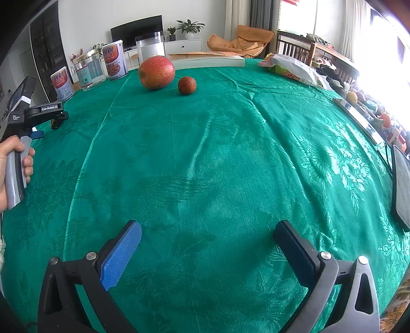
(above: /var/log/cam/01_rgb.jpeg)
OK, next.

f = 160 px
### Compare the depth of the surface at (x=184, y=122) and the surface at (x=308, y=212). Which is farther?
surface at (x=184, y=122)

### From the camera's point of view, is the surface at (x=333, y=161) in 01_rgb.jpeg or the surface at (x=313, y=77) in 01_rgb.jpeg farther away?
surface at (x=313, y=77) in 01_rgb.jpeg

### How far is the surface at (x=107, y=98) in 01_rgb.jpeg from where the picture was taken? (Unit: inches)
10

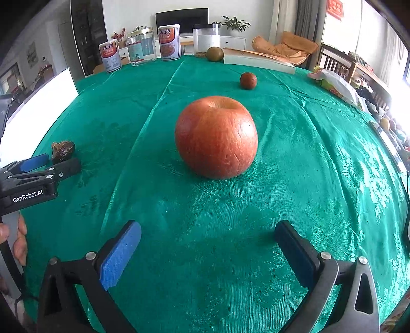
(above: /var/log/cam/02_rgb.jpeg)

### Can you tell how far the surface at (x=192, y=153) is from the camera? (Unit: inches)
4

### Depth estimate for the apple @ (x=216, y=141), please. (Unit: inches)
4

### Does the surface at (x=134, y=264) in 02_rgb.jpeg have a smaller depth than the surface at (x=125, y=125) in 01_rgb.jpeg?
Yes

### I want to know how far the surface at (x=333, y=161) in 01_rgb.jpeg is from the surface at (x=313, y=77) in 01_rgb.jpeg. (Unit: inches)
12

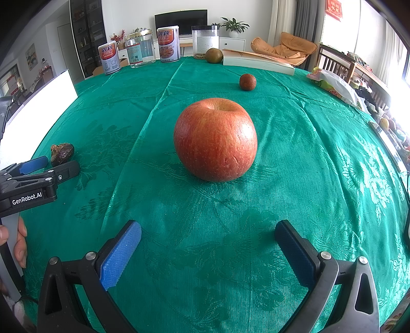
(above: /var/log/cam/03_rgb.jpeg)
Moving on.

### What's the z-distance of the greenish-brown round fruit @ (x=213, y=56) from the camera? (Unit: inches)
13

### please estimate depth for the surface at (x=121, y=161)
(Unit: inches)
6

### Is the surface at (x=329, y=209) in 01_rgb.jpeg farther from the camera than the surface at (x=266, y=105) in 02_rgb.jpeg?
No

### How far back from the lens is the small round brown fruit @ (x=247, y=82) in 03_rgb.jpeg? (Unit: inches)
9

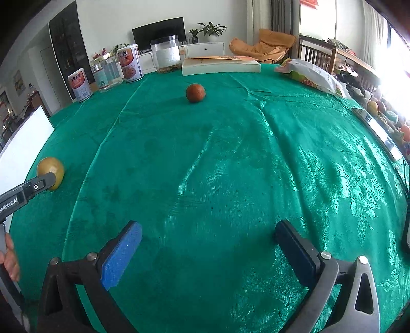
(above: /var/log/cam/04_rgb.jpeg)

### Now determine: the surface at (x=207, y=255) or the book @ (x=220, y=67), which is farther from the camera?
book @ (x=220, y=67)

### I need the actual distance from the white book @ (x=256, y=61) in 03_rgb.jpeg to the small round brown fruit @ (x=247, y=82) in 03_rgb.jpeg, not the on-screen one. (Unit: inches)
7

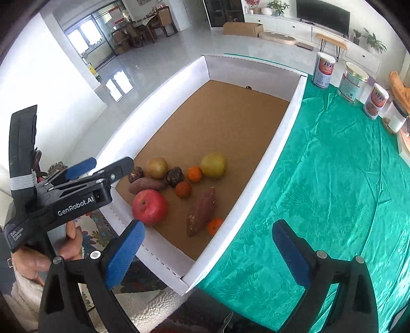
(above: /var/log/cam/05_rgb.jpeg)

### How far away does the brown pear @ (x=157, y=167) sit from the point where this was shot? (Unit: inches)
12

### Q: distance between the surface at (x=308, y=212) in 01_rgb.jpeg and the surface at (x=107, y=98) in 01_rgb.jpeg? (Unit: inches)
15

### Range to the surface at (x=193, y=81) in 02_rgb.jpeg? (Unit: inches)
10

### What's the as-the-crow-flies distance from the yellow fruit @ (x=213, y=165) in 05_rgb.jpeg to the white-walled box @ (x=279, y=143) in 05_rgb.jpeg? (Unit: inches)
5

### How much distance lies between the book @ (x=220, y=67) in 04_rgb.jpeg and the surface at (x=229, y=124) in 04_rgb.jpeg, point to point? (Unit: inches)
10

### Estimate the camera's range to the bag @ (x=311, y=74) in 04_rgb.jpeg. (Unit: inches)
10

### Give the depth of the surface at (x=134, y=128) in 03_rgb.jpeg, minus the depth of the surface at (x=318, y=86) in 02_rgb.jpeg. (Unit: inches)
-5

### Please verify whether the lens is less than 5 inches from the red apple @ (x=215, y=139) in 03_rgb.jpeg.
Yes

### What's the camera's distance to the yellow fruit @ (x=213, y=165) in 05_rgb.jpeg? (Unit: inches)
11

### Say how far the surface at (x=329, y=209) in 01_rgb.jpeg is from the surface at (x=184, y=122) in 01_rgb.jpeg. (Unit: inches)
7

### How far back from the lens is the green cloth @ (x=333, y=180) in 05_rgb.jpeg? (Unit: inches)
10

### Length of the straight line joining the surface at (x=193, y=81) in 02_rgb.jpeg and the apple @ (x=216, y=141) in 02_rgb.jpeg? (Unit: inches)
9

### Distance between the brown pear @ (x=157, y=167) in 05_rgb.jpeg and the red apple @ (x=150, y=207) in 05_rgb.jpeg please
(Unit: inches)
3

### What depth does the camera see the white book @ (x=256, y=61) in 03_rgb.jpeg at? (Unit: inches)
13

